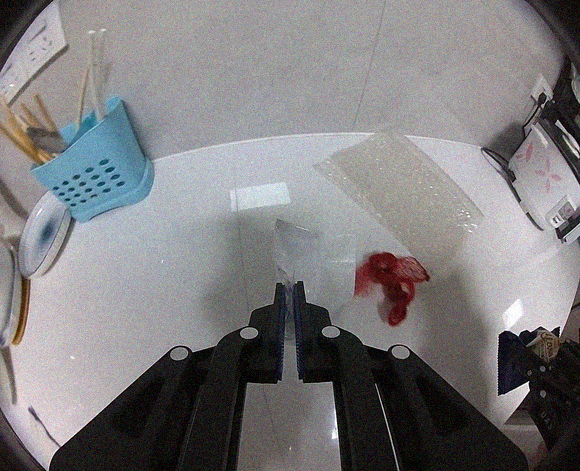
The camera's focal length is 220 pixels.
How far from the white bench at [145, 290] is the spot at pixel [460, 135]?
62.7 cm

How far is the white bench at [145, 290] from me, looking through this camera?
20.2 cm

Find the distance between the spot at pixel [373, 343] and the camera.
18.9 cm

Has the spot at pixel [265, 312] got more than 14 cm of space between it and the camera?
no

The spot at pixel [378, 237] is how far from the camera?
24.3 cm

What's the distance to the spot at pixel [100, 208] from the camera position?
22.8 cm

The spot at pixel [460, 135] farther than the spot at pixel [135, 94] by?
16.4 cm

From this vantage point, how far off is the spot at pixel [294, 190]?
26.8 cm

